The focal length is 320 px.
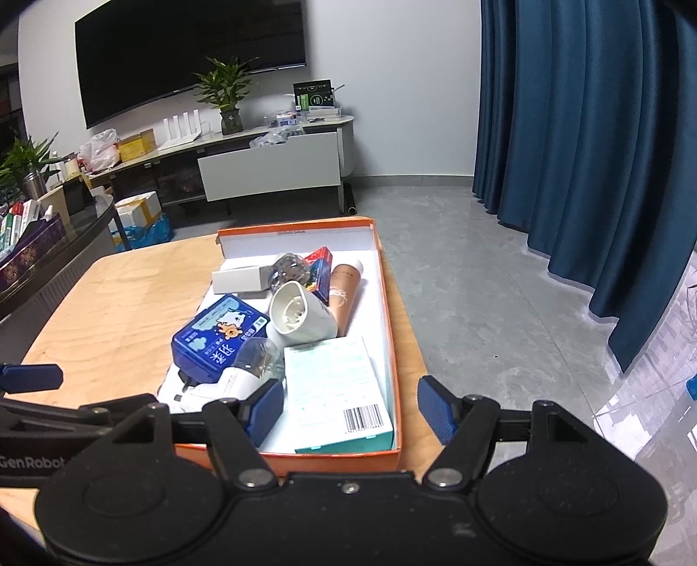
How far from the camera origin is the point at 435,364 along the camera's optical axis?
0.792 meters

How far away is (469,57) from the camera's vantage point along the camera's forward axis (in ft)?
4.105

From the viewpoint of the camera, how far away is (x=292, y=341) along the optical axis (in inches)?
11.12

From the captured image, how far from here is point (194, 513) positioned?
0.138ft

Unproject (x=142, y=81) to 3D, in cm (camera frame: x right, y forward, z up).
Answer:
(-115.5, 118.3, 124.4)

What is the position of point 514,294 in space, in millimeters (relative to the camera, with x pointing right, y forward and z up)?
(538, 983, 40)

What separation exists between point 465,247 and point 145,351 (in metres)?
1.174

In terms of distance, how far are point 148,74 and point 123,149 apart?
0.451 m

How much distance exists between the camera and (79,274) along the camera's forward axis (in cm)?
57.6

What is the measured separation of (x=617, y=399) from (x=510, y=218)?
0.968 metres

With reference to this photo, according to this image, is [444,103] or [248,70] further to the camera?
[444,103]

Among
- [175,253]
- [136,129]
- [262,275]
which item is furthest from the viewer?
[136,129]

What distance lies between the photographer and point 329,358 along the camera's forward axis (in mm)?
276

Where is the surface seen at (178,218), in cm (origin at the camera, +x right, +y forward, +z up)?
(-99.5, 163.9, 50.8)

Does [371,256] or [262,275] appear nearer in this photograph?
[262,275]

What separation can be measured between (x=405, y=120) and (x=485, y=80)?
50.1cm

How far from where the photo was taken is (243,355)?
0.874 ft

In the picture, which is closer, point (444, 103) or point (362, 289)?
point (362, 289)

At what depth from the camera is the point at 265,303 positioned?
13.37 inches

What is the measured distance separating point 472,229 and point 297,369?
1.299 m

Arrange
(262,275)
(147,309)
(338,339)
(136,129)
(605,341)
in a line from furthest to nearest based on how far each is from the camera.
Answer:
(136,129)
(605,341)
(147,309)
(262,275)
(338,339)

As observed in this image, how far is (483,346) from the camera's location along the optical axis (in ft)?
2.699

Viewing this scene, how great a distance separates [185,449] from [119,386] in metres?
0.191
